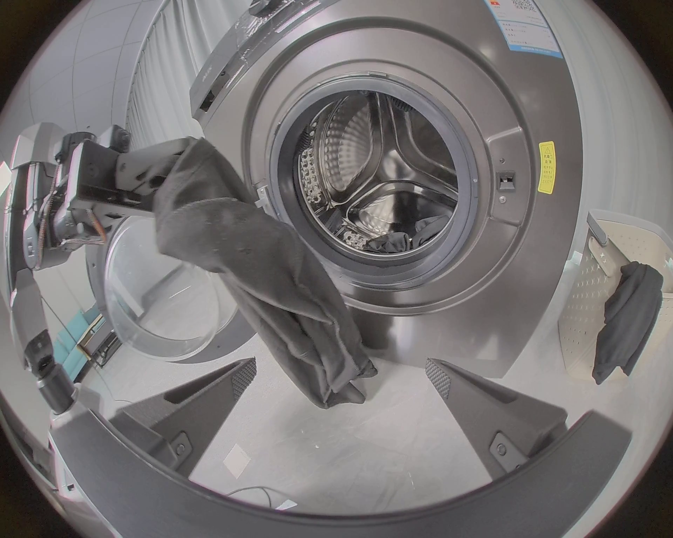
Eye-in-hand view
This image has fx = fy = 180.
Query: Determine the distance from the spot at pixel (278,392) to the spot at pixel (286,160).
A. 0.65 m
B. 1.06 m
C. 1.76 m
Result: A
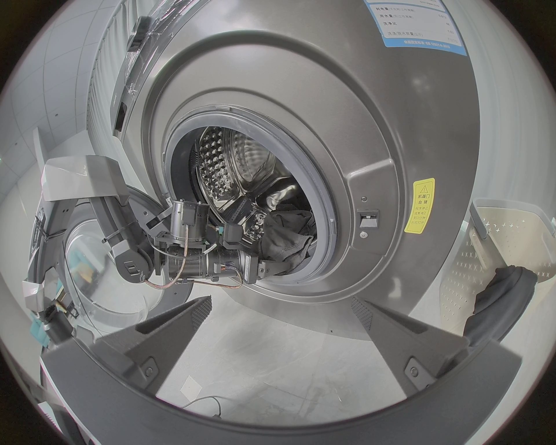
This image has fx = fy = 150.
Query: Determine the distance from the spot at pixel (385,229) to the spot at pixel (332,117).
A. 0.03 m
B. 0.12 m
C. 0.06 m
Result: B
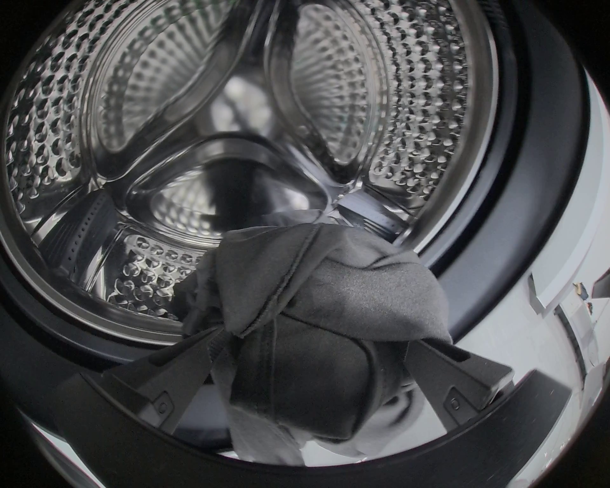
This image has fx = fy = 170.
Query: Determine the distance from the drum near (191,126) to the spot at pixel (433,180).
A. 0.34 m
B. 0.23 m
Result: A
